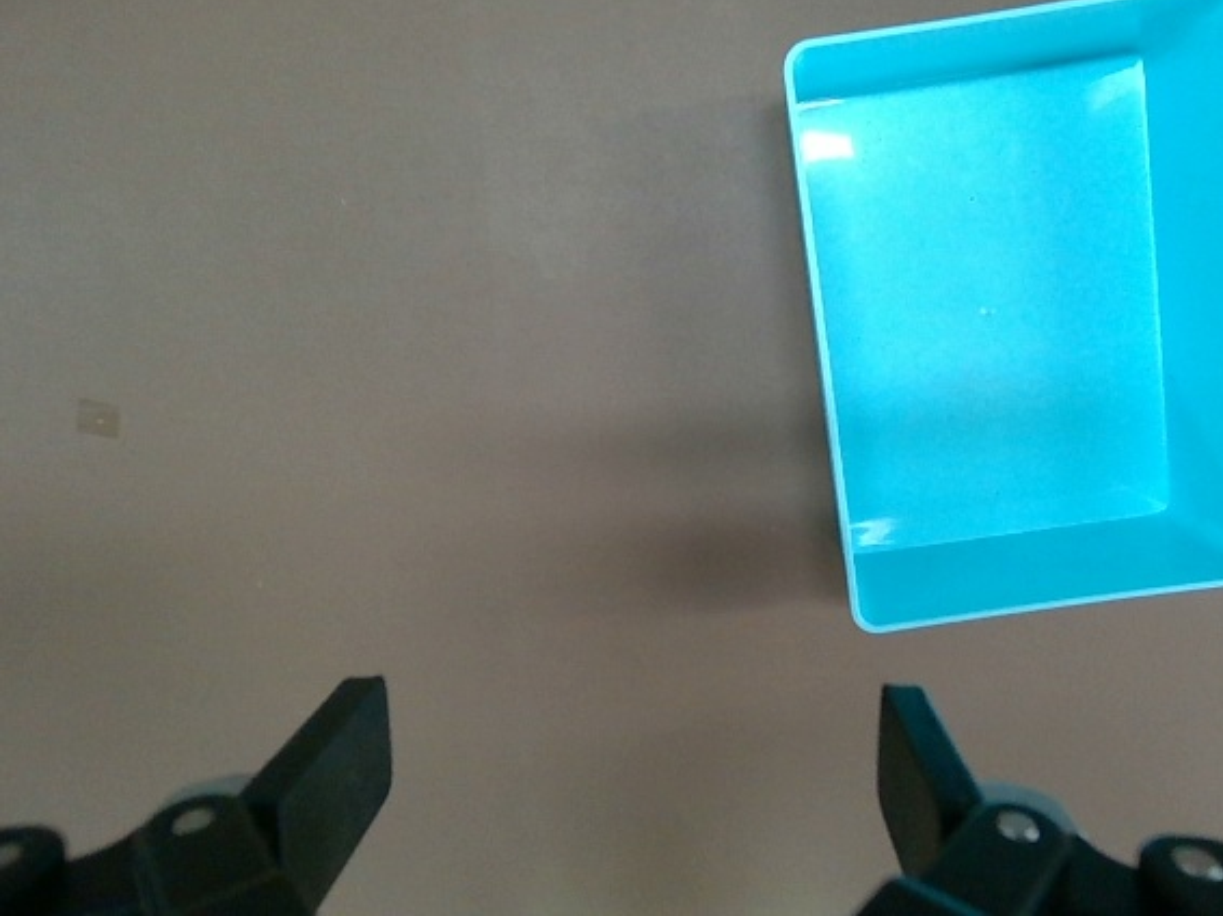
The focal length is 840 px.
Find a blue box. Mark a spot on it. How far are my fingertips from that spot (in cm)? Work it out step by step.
Where the fingertips would meet: pixel (641, 705), depth ≈ 16.4 cm
Blue box: pixel (1033, 186), depth ≈ 52.5 cm
Ahead = object depth − fingertip depth = 52.5 − 16.4 = 36.1 cm
Right of the fingertips ≈ 22.3 cm
Down from the fingertips ≈ -19.5 cm
Total distance = √(ahead² + right² + down²) = √(36.1² + 22.3² + (-19.5)²) = 46.7 cm
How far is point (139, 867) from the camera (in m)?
0.099
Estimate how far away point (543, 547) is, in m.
0.569
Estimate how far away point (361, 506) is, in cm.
56.8
